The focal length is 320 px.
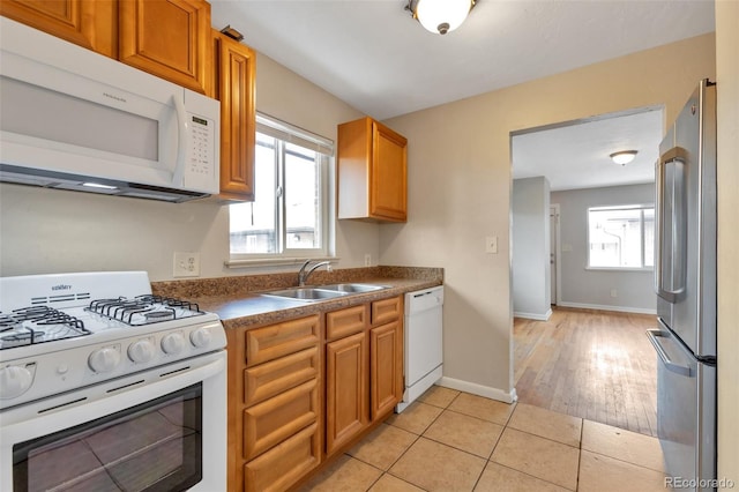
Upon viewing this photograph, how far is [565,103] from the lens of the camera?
221 cm

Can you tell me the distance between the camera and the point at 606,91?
6.78ft

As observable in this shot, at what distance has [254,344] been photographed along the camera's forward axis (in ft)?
4.11

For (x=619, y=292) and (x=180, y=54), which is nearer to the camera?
(x=180, y=54)

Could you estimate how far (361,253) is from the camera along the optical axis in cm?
288

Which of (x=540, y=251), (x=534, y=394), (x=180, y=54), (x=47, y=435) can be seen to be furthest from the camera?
(x=540, y=251)

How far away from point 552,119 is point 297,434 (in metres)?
2.50

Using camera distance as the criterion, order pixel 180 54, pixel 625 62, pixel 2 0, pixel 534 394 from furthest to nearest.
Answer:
pixel 534 394
pixel 625 62
pixel 180 54
pixel 2 0

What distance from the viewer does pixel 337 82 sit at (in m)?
2.36

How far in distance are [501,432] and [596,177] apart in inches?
189

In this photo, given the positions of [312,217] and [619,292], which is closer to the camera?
[312,217]

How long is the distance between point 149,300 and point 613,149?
4640 mm

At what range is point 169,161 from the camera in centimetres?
121

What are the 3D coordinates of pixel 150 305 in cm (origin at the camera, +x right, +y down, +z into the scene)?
(-83, 22, 121)

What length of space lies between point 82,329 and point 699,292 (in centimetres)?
191

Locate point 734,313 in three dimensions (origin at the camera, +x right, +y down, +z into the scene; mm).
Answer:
(1011, 187, 889)

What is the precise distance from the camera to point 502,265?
2.45 m

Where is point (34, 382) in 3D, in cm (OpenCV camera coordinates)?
(-76, 31, 73)

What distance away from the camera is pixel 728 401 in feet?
3.11

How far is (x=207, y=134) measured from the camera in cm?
135

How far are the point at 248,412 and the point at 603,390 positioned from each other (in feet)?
9.10

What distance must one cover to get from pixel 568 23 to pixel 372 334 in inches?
80.0

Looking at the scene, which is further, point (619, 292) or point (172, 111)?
point (619, 292)
